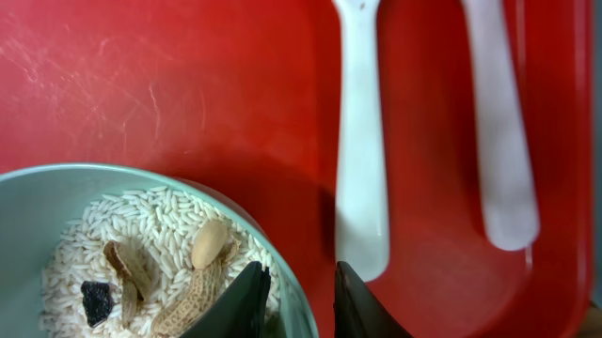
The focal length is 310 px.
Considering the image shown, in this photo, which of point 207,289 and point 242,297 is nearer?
point 242,297

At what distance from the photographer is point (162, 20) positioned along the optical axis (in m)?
0.113

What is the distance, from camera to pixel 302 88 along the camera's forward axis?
0.119 meters

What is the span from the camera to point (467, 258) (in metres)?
0.133

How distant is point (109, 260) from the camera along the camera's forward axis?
110 millimetres

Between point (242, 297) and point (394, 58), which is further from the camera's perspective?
point (394, 58)

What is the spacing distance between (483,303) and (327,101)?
11.5 centimetres

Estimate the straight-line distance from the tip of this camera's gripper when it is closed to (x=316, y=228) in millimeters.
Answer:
34

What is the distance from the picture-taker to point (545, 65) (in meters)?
0.117

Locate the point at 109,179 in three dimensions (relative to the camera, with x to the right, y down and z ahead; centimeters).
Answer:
(-6.8, 0.3, 10.7)

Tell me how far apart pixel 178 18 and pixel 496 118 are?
12.8 cm

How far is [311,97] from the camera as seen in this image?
0.392 ft

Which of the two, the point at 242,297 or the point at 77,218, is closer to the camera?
the point at 242,297

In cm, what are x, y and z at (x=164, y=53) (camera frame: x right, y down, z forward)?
(-5.2, -4.4, 11.5)

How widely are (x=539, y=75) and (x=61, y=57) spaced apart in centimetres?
18.3

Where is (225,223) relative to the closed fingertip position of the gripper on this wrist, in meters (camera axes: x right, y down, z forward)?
(-0.028, -0.013, 0.021)

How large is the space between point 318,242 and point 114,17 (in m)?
0.117

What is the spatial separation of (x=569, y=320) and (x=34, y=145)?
22.8cm

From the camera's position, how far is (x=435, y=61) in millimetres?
119

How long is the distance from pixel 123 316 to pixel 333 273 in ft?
0.270

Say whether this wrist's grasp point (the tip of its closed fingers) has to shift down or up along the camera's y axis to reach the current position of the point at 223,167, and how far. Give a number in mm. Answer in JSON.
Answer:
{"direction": "up", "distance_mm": 35}

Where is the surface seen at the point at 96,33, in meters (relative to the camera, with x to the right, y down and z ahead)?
(-0.077, -0.051, 0.112)

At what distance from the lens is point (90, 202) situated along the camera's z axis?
4.50 inches

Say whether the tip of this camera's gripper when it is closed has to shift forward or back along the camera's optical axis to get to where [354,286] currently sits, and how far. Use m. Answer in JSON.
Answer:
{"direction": "back", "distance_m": 0.021}

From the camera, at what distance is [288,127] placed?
4.76 inches
